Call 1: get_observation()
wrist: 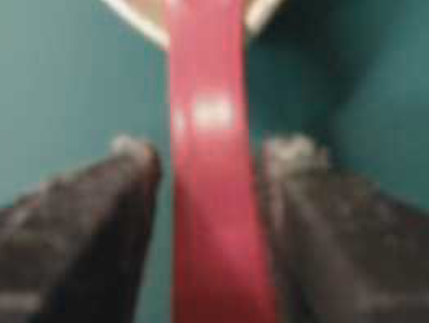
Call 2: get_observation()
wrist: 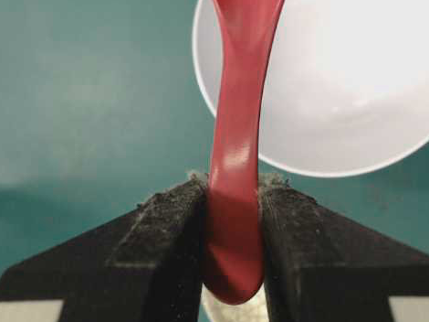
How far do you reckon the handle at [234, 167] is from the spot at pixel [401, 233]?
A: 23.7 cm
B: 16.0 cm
A
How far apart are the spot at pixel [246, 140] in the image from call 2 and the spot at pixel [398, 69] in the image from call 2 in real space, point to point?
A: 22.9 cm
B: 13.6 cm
A
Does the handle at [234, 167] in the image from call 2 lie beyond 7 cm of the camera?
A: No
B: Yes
B
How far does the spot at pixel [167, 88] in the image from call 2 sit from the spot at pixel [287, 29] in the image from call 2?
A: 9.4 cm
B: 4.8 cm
A
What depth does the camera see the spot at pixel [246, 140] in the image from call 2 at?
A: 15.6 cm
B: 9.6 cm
A
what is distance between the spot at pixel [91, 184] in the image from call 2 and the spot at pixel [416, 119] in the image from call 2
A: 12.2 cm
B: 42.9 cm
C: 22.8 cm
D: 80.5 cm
C
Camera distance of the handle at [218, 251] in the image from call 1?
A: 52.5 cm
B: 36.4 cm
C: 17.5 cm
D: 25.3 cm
C
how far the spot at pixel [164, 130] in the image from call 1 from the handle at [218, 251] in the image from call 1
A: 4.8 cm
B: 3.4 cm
A
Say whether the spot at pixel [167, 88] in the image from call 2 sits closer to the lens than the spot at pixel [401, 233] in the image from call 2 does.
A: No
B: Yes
A
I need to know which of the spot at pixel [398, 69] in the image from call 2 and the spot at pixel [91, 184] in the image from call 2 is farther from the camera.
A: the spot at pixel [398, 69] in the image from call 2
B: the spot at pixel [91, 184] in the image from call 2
B
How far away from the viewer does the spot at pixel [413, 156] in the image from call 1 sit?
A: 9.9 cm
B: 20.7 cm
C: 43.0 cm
B
